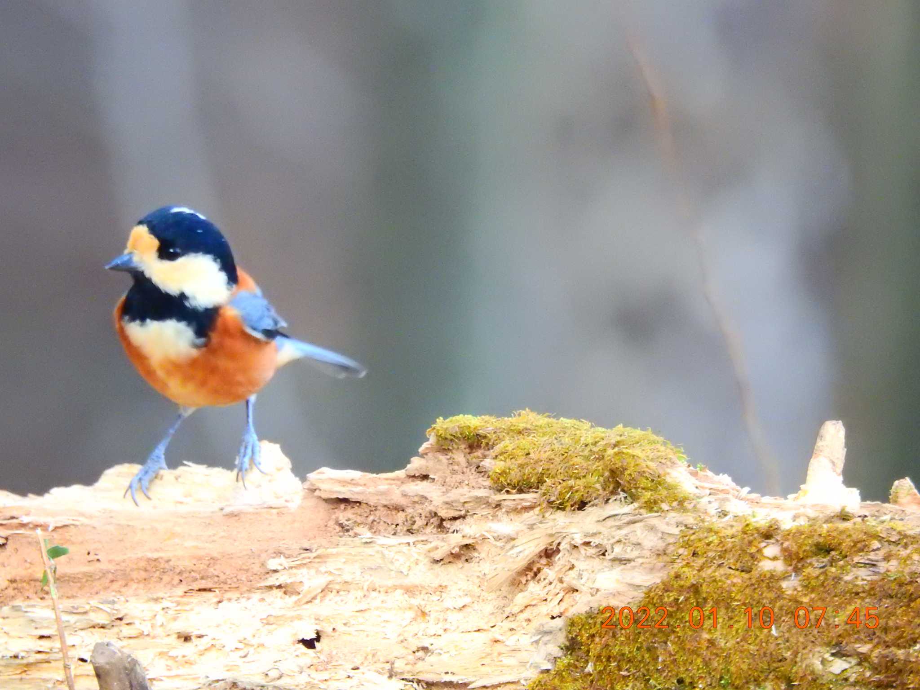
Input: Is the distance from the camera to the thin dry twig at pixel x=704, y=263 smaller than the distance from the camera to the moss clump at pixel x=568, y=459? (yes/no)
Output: No
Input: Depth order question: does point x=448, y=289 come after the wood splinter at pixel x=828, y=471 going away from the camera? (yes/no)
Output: Yes
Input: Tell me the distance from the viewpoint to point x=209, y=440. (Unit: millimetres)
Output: 390
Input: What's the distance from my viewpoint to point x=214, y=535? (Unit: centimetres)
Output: 32.1
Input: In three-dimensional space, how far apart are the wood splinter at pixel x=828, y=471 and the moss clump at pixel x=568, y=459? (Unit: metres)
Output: 0.091
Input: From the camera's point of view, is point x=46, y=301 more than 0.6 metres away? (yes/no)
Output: No
